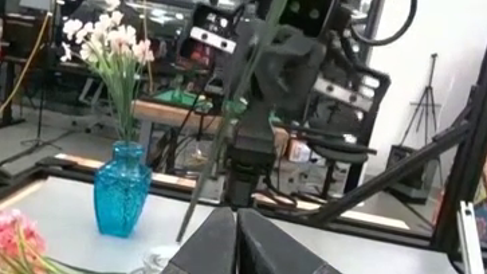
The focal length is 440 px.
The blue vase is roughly seven centimetres across.
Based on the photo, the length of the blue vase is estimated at thirteen centimetres.
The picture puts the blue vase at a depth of sixty-one centimetres.
